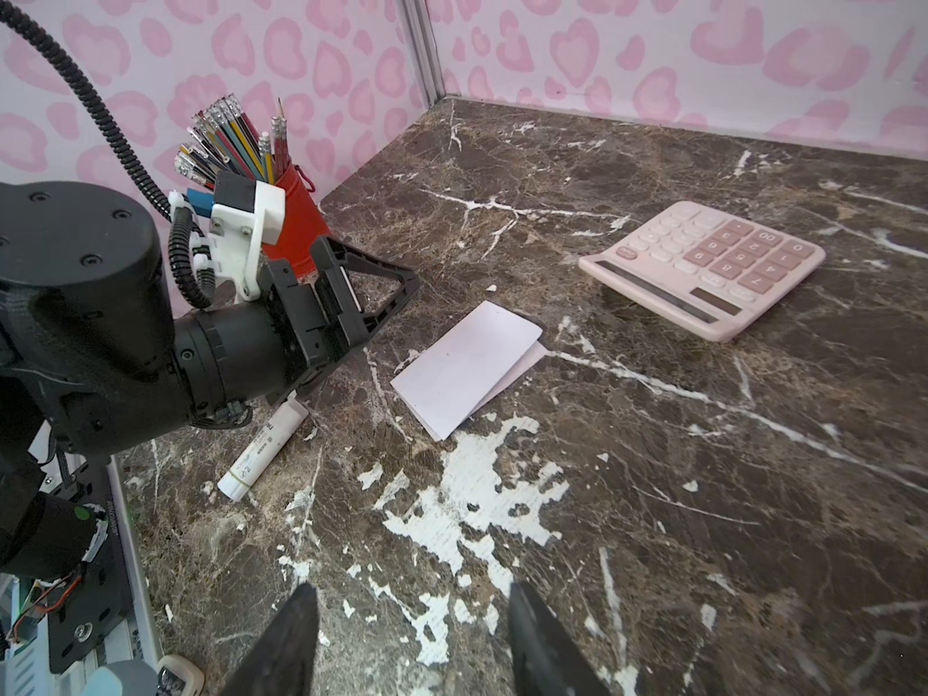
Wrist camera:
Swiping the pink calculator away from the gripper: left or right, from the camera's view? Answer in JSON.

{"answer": "right"}

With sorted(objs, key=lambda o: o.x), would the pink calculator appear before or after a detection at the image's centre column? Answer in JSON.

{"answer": "after"}

